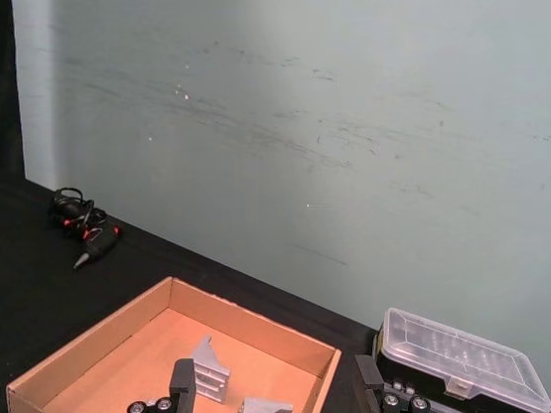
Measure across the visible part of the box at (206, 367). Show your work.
Actual size ≈ 27.9 cm
Edge pixels: (7, 400), (333, 347)
Size in the image = √((333 - 7)² + (400 - 347)²) = 330 px
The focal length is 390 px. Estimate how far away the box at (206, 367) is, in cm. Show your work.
Distance = focal length · actual size / size in the image = 390 · 27.9 / 330 = 33.0 cm
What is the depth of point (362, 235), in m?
0.748
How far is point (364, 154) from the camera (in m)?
0.702
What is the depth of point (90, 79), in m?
0.936
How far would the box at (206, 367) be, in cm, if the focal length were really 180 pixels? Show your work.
Distance = focal length · actual size / size in the image = 180 · 27.9 / 330 = 15.2 cm
